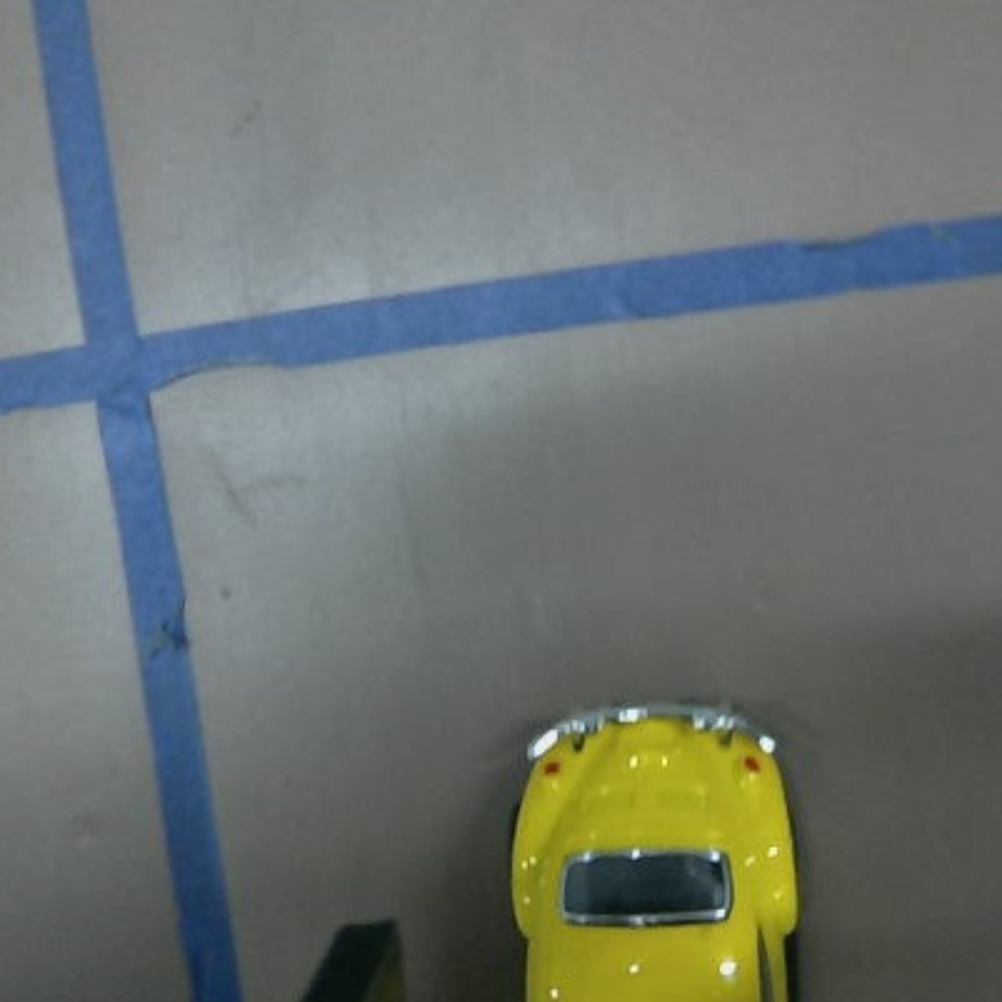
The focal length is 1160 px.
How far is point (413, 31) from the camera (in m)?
0.22
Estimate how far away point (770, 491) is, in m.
0.22
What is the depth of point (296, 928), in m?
0.23
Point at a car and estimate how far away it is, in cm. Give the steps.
Pixel: (653, 845)
Endpoints: (515, 919), (795, 919)
Apparent size = 795 - 515 = 280 px
Actual size ≈ 4.6 cm
Depth = focal length × actual size / apparent size = 1160 × 4.6 / 280 = 19.1 cm
